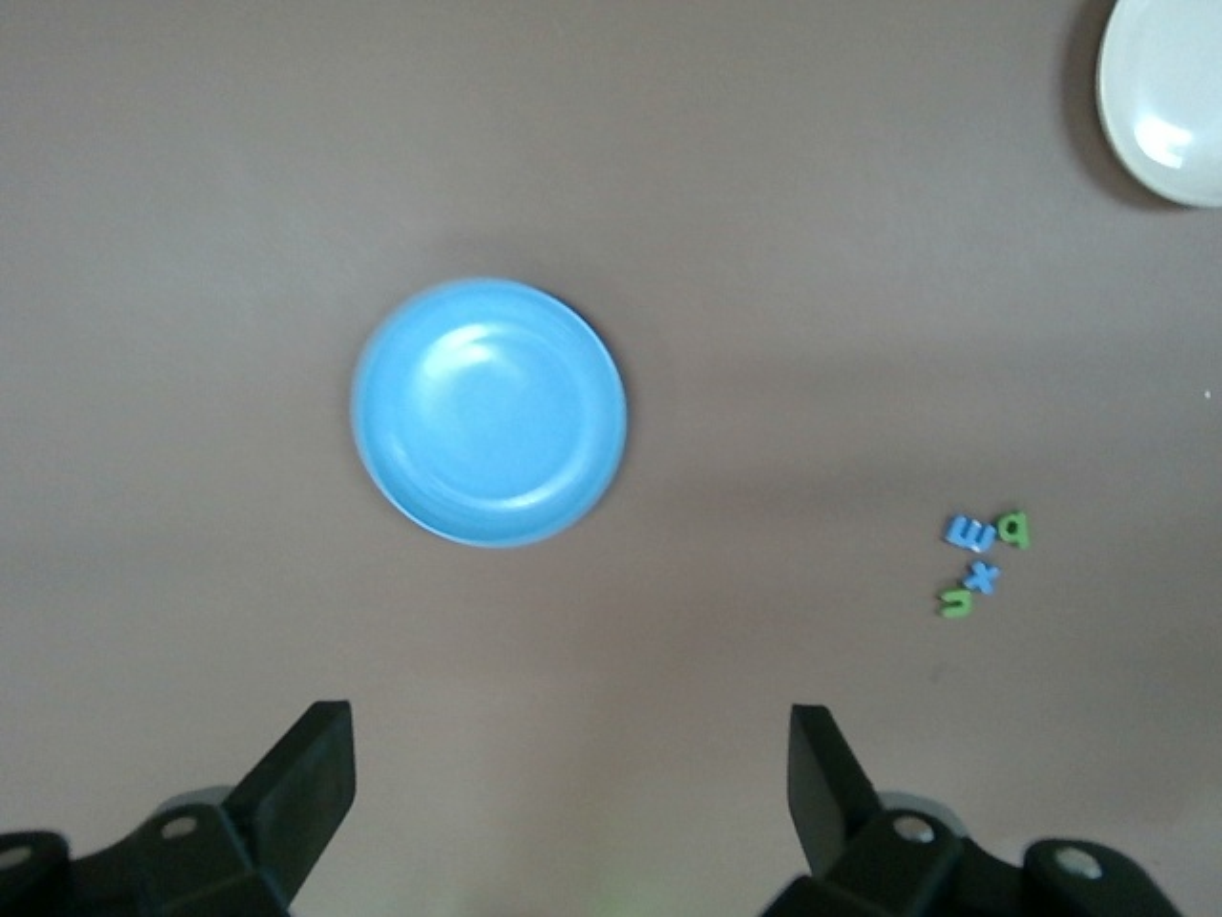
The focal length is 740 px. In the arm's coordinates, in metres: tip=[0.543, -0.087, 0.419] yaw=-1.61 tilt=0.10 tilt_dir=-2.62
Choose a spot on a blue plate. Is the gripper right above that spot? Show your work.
Blue plate: at (489, 411)
Where the gripper would land: (574, 452)
Error right in the image: about -0.063 m
Error up in the image: about 0.034 m
Image right, in the arm's axes = (cos(yaw), sin(yaw)) = (cos(-1.61), sin(-1.61)) = (-0.039, -0.999)
Image up, in the arm's axes = (-sin(yaw), cos(yaw)) = (0.999, -0.039)
Move = error right * image right + error up * image up = -0.063 * (-0.039, -0.999) + 0.034 * (0.999, -0.039) = (0.036, 0.062) m
New position = tip + move = (0.543, -0.087) + (0.036, 0.062) = (0.579, -0.025) m
Distance to move = sqrt(0.036^2 + 0.062^2) = 0.072 m
Lined up (within 0.02 m)? 0.072 >= 0.02, so no
